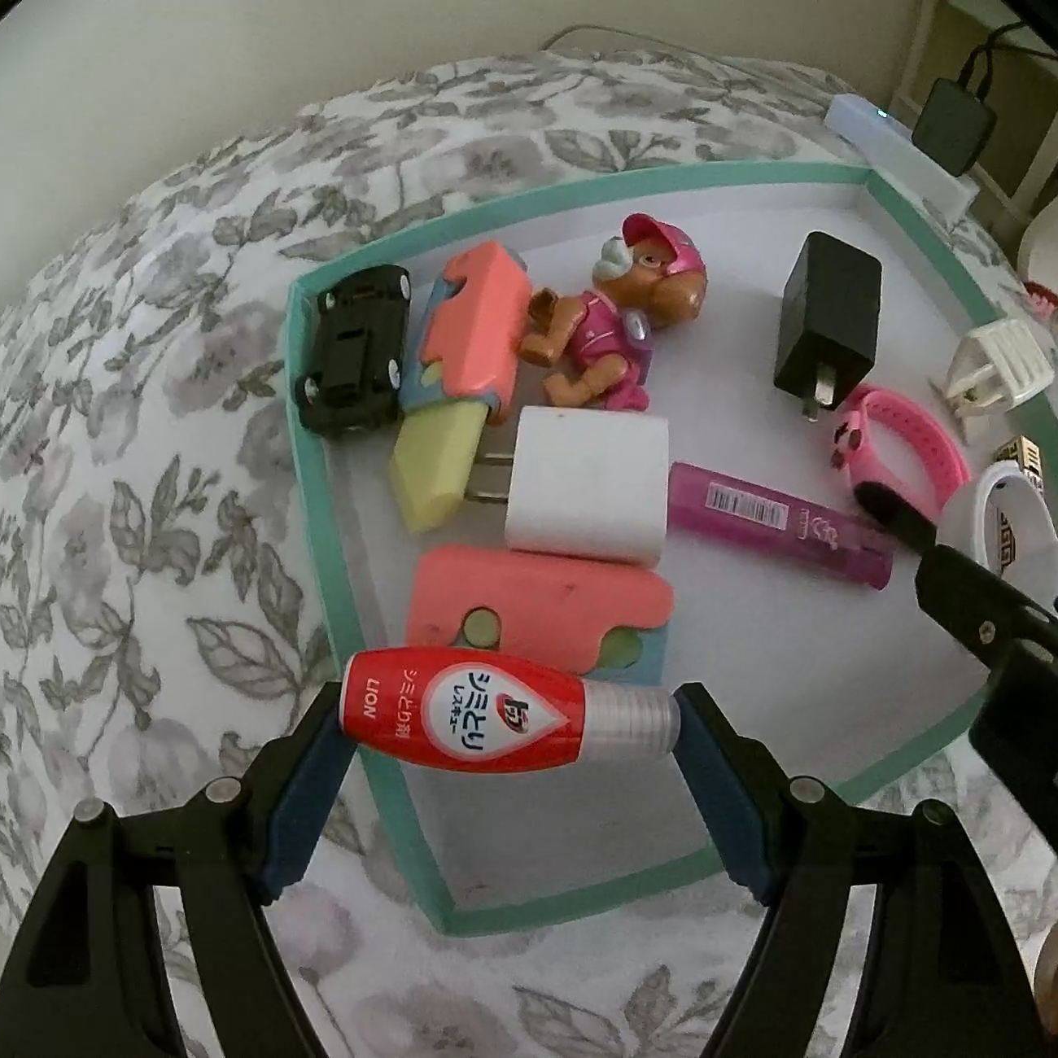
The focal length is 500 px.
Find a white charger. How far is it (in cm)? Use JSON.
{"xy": [584, 483], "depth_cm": 12.9}
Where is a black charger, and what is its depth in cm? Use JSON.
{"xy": [828, 312], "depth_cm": 11.9}
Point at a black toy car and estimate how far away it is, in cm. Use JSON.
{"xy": [354, 357], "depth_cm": 14.9}
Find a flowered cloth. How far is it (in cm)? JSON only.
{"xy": [105, 408], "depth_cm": 21.1}
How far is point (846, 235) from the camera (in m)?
0.167
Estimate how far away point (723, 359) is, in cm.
15.9
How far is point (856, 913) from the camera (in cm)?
11.0
